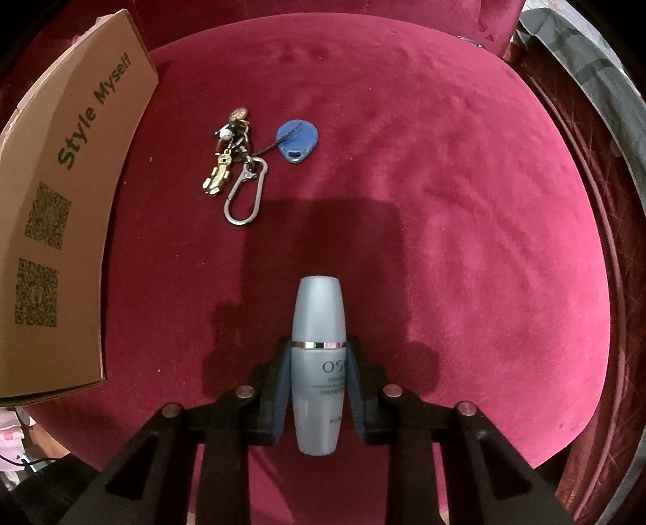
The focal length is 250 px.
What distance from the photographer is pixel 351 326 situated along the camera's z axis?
128 mm

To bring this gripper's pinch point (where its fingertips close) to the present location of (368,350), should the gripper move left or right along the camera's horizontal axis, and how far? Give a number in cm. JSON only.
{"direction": "right", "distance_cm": 2.5}

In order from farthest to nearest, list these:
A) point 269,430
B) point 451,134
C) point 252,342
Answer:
point 451,134
point 252,342
point 269,430

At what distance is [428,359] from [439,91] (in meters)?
0.216

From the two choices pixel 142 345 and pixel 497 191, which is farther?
pixel 497 191

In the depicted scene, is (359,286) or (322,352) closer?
(322,352)

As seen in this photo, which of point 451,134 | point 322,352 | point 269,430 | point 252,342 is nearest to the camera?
point 269,430

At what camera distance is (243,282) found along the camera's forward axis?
12.9 centimetres

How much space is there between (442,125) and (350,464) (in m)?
0.239

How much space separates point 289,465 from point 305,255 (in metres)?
0.121

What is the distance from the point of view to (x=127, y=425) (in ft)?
0.360

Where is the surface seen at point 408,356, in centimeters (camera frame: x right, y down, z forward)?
(4.9, 4.2, 12.5)

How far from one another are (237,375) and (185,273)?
2.55 inches

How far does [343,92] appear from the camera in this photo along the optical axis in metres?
0.149

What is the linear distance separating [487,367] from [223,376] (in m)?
0.157

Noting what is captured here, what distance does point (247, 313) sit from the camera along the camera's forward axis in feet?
0.417

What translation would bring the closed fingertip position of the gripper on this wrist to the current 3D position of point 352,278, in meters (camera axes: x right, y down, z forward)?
(0.017, -0.037, 0.003)

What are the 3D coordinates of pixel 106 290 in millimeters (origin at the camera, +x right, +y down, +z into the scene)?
(-148, 8, 127)

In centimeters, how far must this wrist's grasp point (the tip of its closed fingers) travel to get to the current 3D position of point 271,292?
3.9

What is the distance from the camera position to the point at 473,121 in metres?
0.149

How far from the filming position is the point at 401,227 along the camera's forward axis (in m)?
0.137

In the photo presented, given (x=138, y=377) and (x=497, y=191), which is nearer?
(x=138, y=377)

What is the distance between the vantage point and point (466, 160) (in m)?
0.144

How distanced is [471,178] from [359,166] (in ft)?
0.274

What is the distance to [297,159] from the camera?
0.454ft

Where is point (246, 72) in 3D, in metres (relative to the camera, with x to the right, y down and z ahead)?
(-0.063, -0.181, 0.155)

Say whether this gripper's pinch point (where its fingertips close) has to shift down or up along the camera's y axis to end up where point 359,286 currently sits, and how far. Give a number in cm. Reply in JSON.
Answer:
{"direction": "up", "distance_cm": 3.3}
